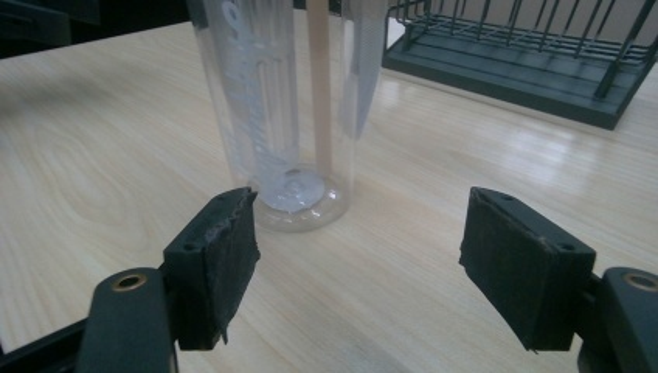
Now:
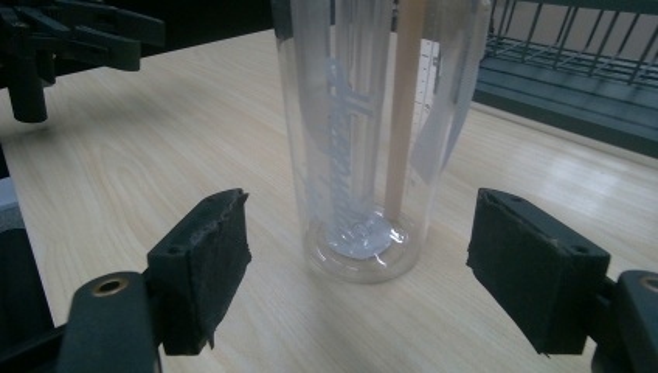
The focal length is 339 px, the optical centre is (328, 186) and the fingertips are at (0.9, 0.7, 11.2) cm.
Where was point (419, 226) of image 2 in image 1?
[346, 179]
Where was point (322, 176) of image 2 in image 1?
[244, 137]
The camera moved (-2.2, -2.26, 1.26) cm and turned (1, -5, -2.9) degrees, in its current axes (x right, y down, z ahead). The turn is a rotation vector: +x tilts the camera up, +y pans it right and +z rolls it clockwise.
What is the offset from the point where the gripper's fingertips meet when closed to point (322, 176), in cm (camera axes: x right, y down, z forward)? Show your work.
In image 1: (244, 137)
Lens distortion: small
Corrected for the turn = (244, 137) rotated by (-1, 5, 2.9) degrees = (277, 140)
Parallax in x = 277 - 322 = -45 px
Pixels from centre = 277 - 328 = -51 px
Depth = (focal length * move right - pixels from centre * move ahead) / parallax = (339 * (-2.2) - (-51) * 1.26) / (-45) = (-745.8 - (-64.26)) / (-45) = -681.54 / (-45) = 15.1 cm
Right of the camera = (x - centre x) * depth / focal length = (322 - 328) * 15.1 / 339 = -0.3 cm
Down from the camera = (y - centre y) * depth / focal length = (176 - 186) * 15.1 / 339 = -0.4 cm
From the fingertips = (right, down, depth) - fingertips = (-0.3, -0.4, 15.1) - (0.9, 0.7, 11.2) = (-1.2, -1.1, 3.9) cm
Would the fingertips close on that exact spot? no
